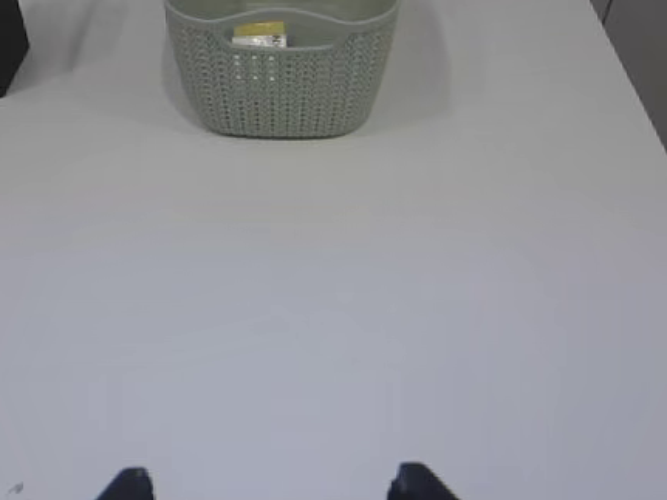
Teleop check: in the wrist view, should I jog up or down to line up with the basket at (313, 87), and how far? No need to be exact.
12 mm up.
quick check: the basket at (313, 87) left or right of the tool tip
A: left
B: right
B
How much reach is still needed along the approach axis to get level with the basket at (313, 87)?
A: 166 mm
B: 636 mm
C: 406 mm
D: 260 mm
C
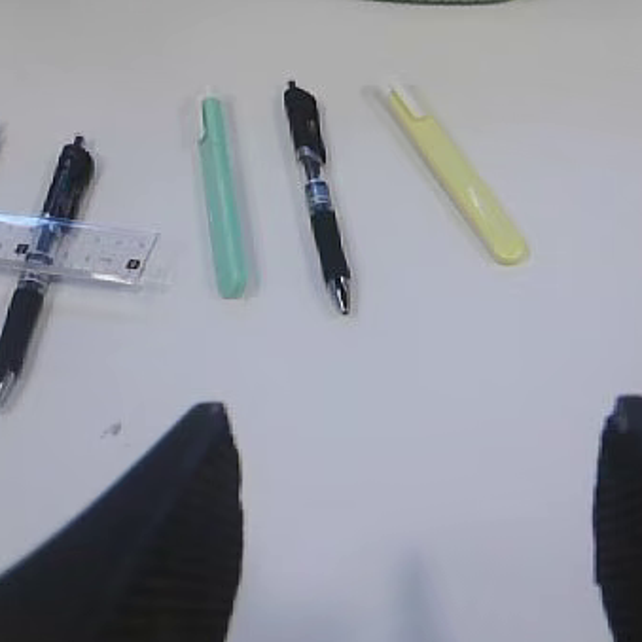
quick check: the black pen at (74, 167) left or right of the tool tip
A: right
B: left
B
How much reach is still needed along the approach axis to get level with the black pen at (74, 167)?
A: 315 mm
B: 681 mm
A
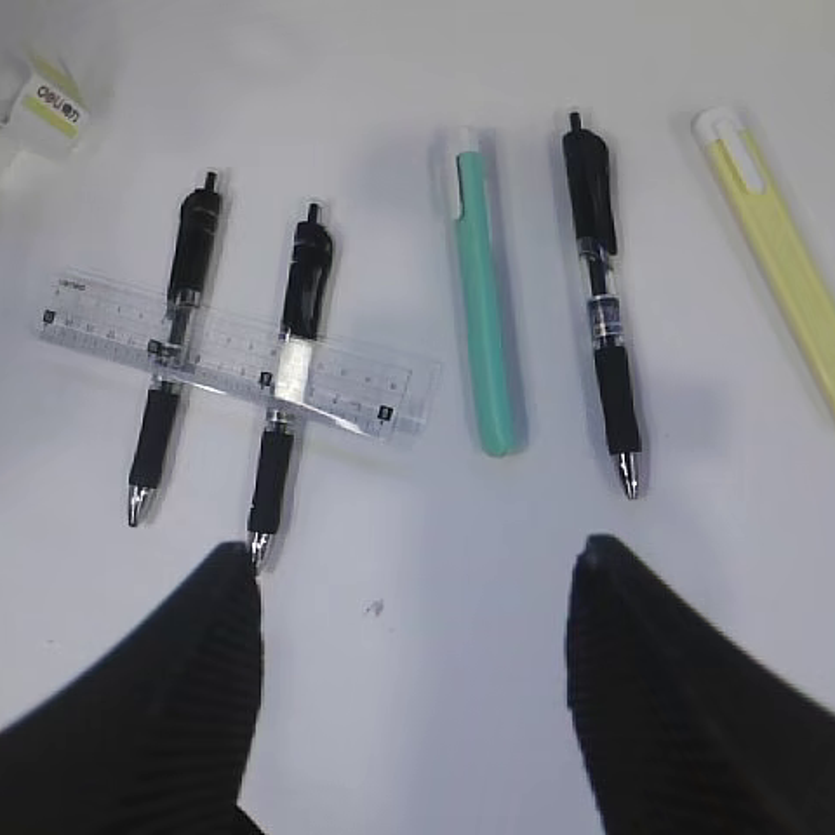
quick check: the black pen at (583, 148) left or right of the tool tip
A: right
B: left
A
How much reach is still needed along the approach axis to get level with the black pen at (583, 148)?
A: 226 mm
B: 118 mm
A
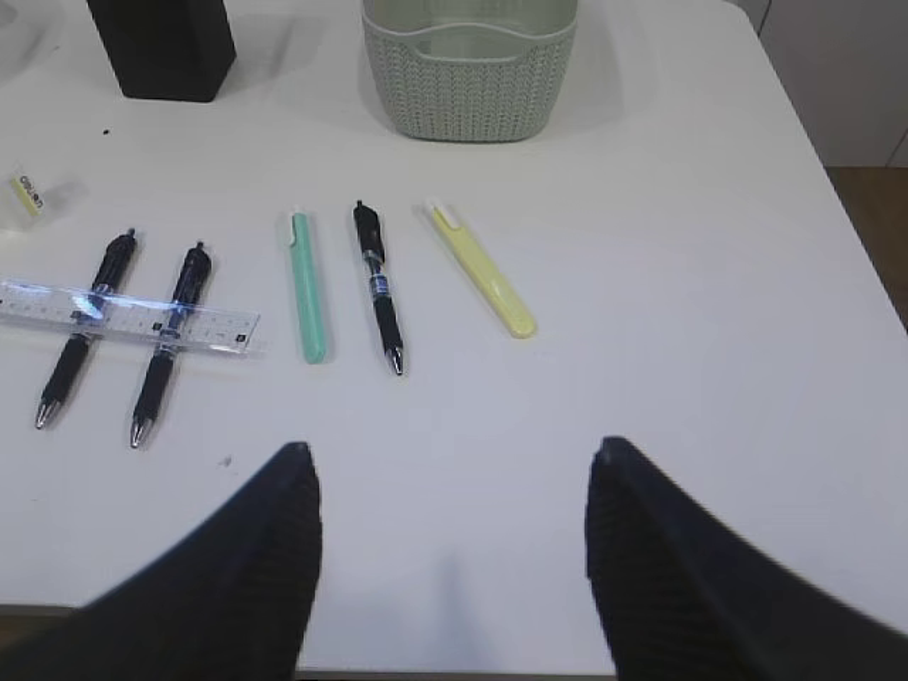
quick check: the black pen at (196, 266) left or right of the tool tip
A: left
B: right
A
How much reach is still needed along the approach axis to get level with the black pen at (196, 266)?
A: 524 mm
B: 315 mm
B
